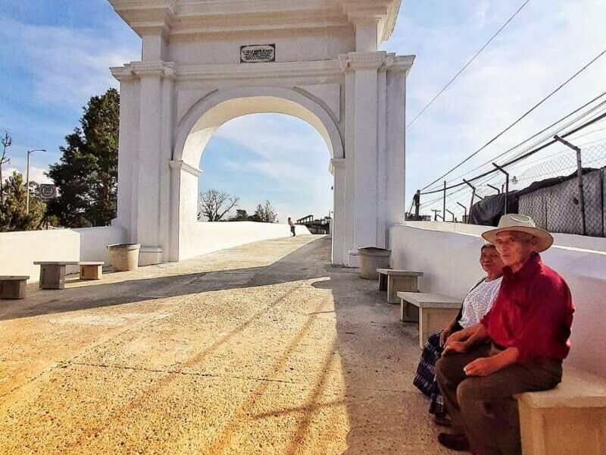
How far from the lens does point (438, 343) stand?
2.08 meters

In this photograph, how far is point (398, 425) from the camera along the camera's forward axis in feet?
6.14

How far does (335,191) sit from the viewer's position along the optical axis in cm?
798

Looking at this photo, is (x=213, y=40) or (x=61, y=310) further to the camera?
(x=213, y=40)

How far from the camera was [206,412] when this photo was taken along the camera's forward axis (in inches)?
76.2

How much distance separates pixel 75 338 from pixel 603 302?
12.0 ft

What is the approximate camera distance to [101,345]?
116 inches

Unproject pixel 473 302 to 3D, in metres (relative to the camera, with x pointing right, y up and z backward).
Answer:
(0.93, -0.41, -1.98)

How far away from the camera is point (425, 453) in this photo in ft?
5.48

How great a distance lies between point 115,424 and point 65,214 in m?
28.3

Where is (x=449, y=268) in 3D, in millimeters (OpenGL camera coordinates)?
(1539, -426, -3820)

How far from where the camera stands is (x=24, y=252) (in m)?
5.55

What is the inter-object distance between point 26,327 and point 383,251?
16.4 ft

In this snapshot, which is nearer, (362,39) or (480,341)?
(480,341)

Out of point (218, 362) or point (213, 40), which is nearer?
point (218, 362)

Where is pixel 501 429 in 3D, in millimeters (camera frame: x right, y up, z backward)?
(792, -807, -1455)

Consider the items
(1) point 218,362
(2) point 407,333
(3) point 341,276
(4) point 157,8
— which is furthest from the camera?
(4) point 157,8

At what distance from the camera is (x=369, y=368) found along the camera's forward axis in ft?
8.45

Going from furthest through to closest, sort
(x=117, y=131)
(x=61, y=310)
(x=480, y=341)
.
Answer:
1. (x=117, y=131)
2. (x=61, y=310)
3. (x=480, y=341)

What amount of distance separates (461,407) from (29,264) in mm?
6394

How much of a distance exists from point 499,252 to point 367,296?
334cm

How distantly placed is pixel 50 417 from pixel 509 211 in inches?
223

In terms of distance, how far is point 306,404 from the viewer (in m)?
2.05
